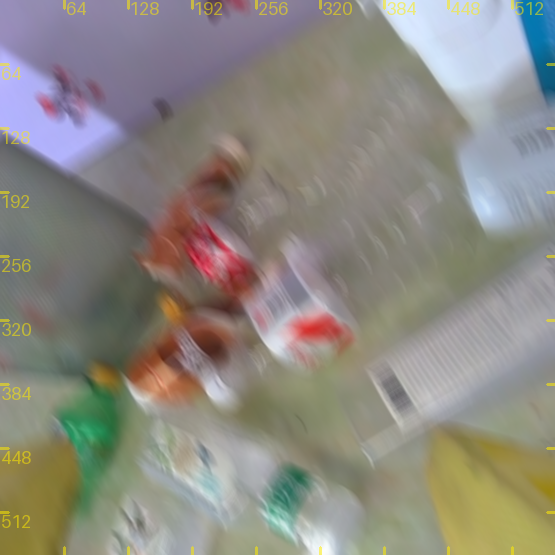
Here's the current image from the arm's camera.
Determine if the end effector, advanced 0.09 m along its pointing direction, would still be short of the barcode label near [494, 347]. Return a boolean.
true
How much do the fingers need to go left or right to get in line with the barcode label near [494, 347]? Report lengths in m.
Best guess: 0.120 m right.
